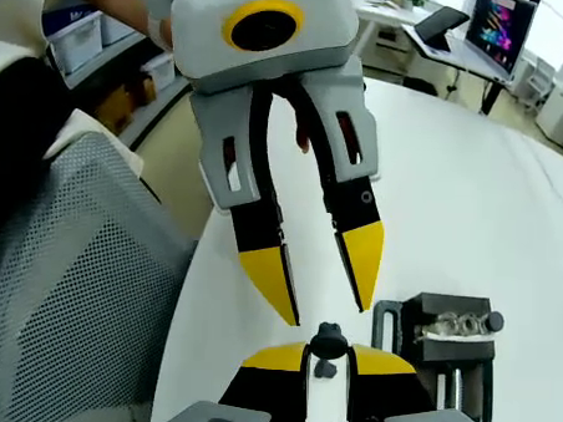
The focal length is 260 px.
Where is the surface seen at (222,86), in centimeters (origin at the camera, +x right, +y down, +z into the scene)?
(-2.9, -5.8, 11.2)

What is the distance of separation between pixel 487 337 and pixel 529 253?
21.6 centimetres

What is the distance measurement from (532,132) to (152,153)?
3.90m

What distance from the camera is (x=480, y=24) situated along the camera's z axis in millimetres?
492

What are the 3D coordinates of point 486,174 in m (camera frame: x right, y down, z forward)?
(0.345, -0.066, 0.349)

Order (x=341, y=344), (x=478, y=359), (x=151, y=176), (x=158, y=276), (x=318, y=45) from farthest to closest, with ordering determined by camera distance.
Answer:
(x=151, y=176) > (x=158, y=276) > (x=478, y=359) > (x=341, y=344) > (x=318, y=45)

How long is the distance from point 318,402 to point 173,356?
0.13 metres

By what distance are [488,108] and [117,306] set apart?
3.345 ft

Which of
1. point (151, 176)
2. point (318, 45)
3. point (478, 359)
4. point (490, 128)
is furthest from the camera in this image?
point (151, 176)

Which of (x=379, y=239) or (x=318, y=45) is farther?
(x=379, y=239)

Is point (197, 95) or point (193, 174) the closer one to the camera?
point (197, 95)

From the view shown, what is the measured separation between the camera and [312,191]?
1.022 ft

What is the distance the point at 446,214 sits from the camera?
0.29m

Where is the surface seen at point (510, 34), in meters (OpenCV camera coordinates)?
(0.552, -0.473, 0.363)

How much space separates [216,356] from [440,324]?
0.19 metres

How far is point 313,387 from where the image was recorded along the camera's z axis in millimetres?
183

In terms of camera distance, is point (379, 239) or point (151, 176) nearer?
point (379, 239)

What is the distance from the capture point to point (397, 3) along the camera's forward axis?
1.99 m

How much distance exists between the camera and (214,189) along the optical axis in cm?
12.5

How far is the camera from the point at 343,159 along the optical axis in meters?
0.12

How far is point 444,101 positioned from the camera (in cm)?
50.1

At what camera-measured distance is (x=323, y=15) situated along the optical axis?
0.246ft

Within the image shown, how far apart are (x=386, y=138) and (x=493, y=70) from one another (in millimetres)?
485
